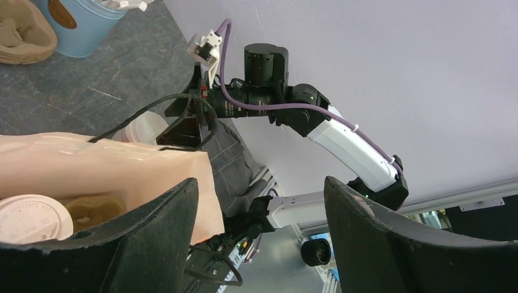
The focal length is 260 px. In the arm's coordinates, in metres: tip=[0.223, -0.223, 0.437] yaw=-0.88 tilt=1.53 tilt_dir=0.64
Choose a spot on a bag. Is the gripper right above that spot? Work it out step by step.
Bag: pixel (60, 167)
Spot straight below the gripper: (28, 275)
Error right in the image ≈ -0.052 m (measured parallel to the ground, though from here the point appears right of the landing spot)
Error up in the image ≈ 0.081 m
Image right, in the arm's axes = (cos(yaw), sin(yaw)) = (cos(-0.88), sin(-0.88)) = (0.637, -0.771)
Image up, in the arm's axes = (-sin(yaw), cos(yaw)) = (0.771, 0.637)
Move = error right · image right + error up · image up = -0.052 · (0.637, -0.771) + 0.081 · (0.771, 0.637) = (0.029, 0.092) m
Goal = tip + move = (0.223, -0.223) + (0.029, 0.092) = (0.252, -0.131) m
Length of the move = √(0.029² + 0.092²) = 0.096 m
Lined up (within 0.02 m)? 0.096 ≥ 0.02, so no
